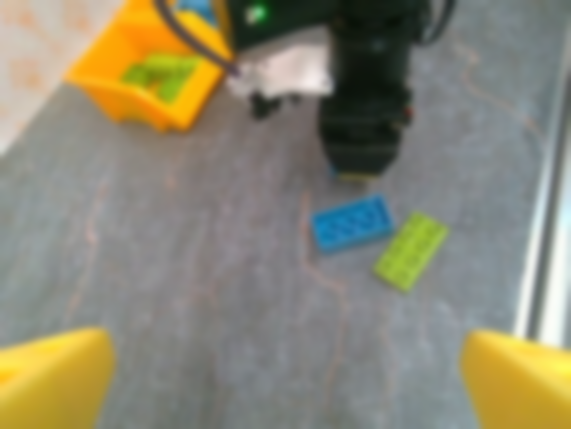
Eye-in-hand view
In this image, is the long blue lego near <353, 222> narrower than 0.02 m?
No
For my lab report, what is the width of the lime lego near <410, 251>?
Best guess: 0.032 m.
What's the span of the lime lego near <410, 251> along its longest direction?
Probably 0.064 m.
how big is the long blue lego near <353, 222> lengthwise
Around 0.065 m, longest side.
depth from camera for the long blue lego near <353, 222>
About 0.307 m.
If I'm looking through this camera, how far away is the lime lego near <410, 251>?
That's 0.286 m.
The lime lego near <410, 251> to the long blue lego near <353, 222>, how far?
Approximately 0.053 m.
